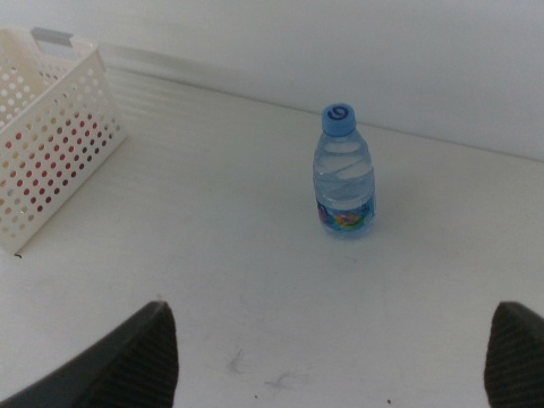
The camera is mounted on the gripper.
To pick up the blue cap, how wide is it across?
roughly 3.0 cm
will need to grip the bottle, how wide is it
roughly 6.0 cm
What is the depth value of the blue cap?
roughly 46.7 cm
